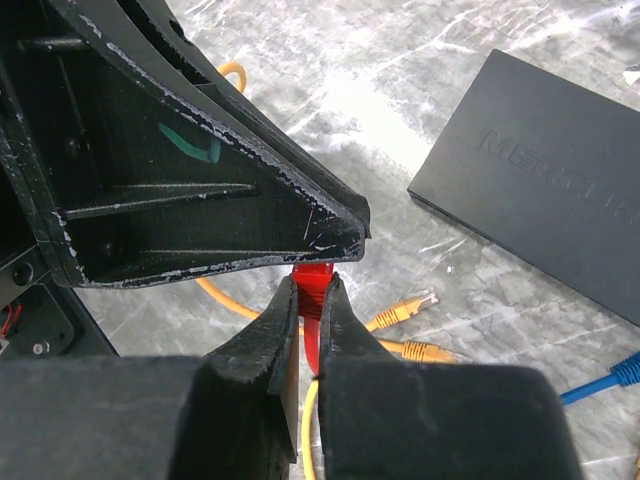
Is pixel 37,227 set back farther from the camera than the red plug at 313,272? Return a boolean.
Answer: false
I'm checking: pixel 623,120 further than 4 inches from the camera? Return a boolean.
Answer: true
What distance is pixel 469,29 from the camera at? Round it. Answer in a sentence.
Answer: Pixel 469,29 is at a depth of 10 inches.
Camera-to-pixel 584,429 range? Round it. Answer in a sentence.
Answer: The image puts pixel 584,429 at a depth of 9 inches.
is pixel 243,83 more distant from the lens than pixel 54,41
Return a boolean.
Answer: true
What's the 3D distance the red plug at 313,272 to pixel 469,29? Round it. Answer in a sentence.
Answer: The red plug at 313,272 and pixel 469,29 sit about 9 inches from each other.
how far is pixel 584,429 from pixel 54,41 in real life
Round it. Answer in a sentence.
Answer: As the crow flies, pixel 54,41 to pixel 584,429 is 12 inches.
